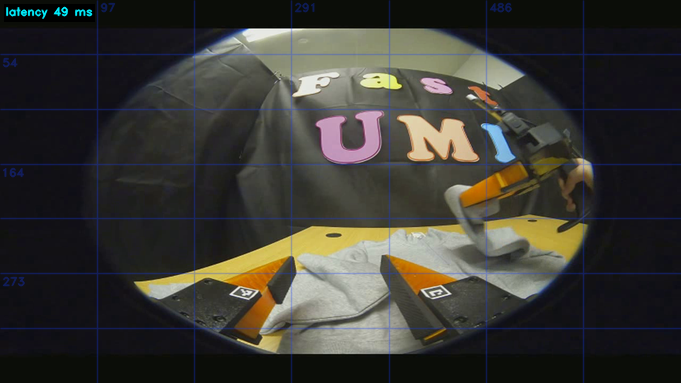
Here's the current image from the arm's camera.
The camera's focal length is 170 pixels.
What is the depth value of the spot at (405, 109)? About 66.7 cm.
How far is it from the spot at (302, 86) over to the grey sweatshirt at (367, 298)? Close to 101.5 cm.
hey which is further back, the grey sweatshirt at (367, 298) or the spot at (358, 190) Farther: the spot at (358, 190)
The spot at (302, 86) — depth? 72.8 cm from the camera.
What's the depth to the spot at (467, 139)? 59.3 cm, roughly.
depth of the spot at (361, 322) It's 12.2 cm away.
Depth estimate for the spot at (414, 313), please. The camera is 6.5 cm from the spot at (414, 313).
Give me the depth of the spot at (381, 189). Around 69.4 cm.
